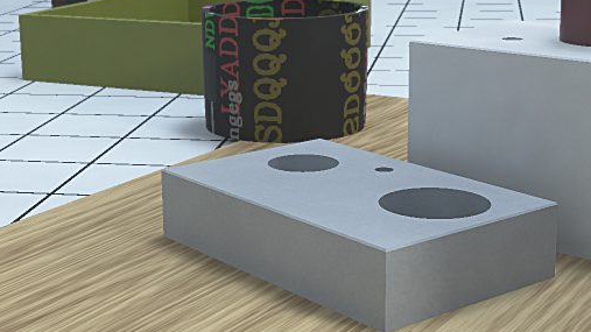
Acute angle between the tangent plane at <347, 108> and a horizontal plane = 88°
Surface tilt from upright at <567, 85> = 0°
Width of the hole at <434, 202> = 1 inch
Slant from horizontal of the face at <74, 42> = 90°
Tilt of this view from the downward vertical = 75°
